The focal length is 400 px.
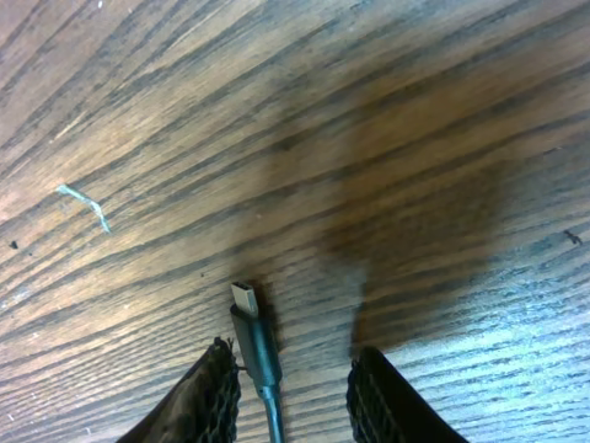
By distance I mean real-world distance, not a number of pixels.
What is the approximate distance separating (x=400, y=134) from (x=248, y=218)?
0.040m

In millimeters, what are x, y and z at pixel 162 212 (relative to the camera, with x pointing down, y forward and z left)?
(-2, 103, 34)

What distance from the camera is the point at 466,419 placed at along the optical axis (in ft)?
0.336

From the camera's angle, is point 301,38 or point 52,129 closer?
point 301,38

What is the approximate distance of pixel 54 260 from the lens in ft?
0.389

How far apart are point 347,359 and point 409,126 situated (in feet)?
0.203

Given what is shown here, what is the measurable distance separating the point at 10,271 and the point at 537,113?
0.487 ft

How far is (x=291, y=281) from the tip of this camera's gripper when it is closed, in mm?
20

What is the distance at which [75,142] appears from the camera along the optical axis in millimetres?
102

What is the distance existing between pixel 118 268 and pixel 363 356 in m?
0.071

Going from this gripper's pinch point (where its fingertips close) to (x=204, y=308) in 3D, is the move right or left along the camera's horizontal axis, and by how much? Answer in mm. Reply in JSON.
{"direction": "left", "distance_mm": 27}

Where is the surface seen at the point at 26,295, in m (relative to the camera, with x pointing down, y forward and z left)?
(0.024, 0.127, 0.085)

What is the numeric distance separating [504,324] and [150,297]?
9.3cm

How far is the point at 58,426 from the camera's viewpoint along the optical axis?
0.487ft

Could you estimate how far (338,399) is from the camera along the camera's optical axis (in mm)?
111

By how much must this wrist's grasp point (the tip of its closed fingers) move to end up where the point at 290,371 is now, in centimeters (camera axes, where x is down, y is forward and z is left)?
(0.7, 1.6, 0.3)

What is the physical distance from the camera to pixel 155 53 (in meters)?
0.088

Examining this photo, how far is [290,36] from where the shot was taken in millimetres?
80

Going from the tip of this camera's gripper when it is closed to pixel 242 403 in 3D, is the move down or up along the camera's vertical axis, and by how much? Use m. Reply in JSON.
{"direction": "down", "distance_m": 0.020}

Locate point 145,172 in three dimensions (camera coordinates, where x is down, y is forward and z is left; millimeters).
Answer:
(-12, 100, 37)

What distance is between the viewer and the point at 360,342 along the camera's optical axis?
10.2 centimetres

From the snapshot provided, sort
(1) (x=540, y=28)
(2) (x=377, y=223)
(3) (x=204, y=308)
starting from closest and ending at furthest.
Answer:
1. (1) (x=540, y=28)
2. (2) (x=377, y=223)
3. (3) (x=204, y=308)

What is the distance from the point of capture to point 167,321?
0.116 metres

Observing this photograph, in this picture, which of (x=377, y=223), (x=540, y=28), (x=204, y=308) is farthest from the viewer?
(x=204, y=308)

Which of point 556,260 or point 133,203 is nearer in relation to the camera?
point 556,260
